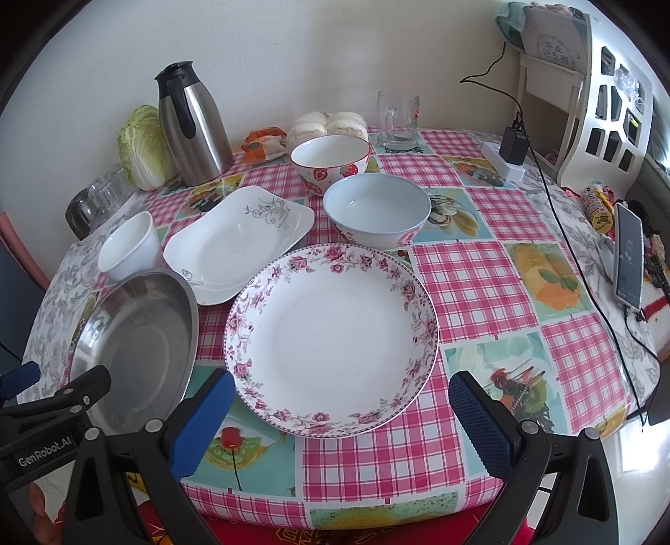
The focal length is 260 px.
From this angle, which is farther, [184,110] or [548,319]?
[184,110]

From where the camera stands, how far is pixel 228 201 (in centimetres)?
33.2

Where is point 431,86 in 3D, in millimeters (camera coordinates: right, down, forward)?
(231, -528, 459)

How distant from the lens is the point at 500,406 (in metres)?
0.071

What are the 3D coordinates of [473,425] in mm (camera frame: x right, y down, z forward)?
(50, 48, 78)

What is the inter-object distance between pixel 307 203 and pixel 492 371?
12.32 inches

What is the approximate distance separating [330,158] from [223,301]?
28.6 cm

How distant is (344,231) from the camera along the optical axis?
239mm

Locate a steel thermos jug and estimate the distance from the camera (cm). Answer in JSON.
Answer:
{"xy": [193, 126], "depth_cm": 31.6}

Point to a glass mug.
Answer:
(398,122)

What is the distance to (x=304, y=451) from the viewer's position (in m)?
0.171

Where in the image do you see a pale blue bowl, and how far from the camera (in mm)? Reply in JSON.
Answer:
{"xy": [377, 212], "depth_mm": 286}

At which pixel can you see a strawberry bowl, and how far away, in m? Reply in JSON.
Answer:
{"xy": [331, 159], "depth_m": 0.374}

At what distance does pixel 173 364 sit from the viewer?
0.221m

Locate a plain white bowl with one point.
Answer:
(130,245)

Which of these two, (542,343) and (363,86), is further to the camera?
(363,86)

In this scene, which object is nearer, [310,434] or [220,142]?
[310,434]

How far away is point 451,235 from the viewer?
29.1 centimetres

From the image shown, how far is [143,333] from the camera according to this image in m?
0.245

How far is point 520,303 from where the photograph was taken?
8.97 inches

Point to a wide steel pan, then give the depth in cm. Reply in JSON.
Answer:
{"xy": [138, 348], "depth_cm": 23.3}

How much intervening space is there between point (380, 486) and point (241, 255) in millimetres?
280

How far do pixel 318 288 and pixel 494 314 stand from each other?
0.595 feet
